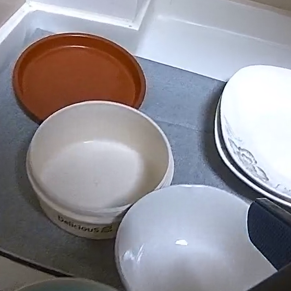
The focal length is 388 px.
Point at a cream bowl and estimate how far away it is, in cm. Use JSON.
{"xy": [98, 166], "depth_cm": 35.0}
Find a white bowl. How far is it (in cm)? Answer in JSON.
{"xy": [187, 244], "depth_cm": 29.3}
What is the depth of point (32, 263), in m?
0.286
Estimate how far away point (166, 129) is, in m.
0.411
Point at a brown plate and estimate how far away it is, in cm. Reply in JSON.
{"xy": [78, 77], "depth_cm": 44.6}
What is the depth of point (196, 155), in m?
0.390
